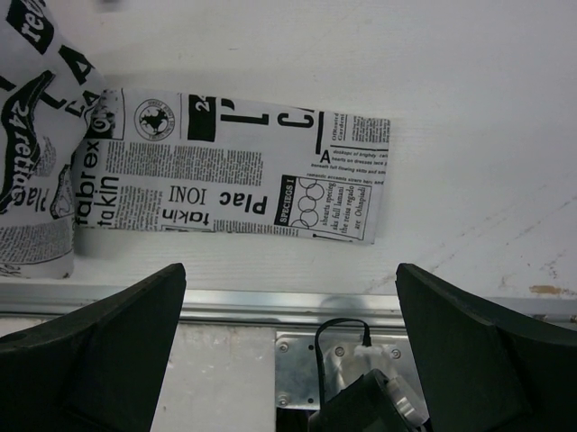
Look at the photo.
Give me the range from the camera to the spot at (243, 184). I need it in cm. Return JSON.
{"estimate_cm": 38.9}

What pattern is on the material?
newspaper-style print

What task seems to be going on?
handling or folding fabric

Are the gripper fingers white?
no, black

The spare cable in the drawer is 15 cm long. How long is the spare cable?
15 cm

